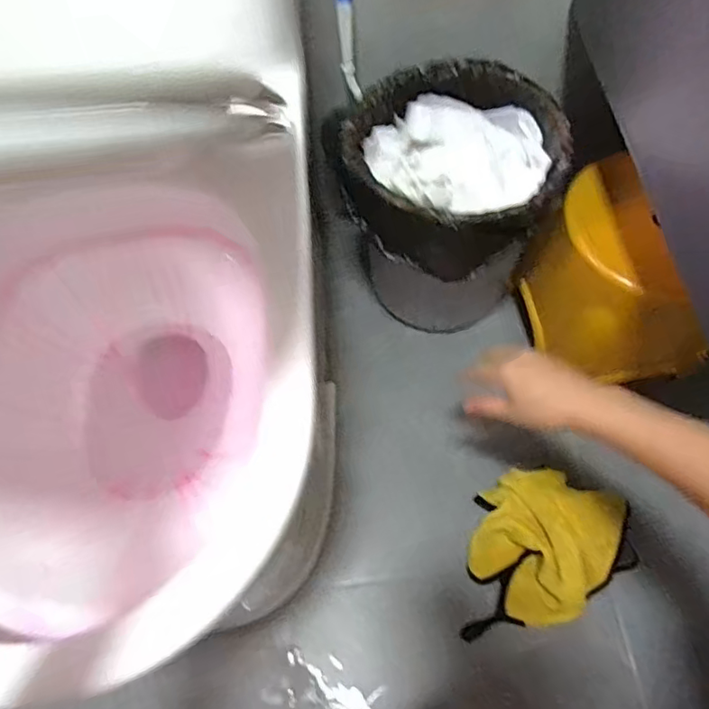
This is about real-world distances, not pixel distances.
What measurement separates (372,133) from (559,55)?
0.276m

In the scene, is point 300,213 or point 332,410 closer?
point 300,213

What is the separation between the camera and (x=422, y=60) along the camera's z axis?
2.357 ft

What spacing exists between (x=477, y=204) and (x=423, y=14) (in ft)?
0.793

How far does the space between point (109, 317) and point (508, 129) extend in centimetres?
52.6

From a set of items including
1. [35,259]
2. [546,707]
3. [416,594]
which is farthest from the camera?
[416,594]

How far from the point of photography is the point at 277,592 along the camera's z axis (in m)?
0.715

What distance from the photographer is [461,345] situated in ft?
2.805

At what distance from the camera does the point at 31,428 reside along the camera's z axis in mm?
543

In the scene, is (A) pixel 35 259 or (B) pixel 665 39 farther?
(A) pixel 35 259

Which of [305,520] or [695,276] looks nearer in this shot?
[695,276]

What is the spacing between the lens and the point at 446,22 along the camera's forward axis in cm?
69.3

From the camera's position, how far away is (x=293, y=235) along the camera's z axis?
46.1cm

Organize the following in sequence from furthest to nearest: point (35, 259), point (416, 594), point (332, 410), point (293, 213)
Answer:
1. point (332, 410)
2. point (416, 594)
3. point (35, 259)
4. point (293, 213)

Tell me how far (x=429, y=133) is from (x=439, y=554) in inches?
21.25

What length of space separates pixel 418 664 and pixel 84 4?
76.6cm

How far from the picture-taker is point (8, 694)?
33.3cm

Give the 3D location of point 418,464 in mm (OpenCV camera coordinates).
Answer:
(89, 153, 775)

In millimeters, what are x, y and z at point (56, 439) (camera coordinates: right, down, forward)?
(-297, 85, 559)

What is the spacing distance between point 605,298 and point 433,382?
263 millimetres

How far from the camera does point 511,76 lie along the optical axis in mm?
692

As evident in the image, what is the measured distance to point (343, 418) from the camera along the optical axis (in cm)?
80.6

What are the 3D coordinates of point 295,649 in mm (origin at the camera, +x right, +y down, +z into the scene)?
(-73, 366, 694)
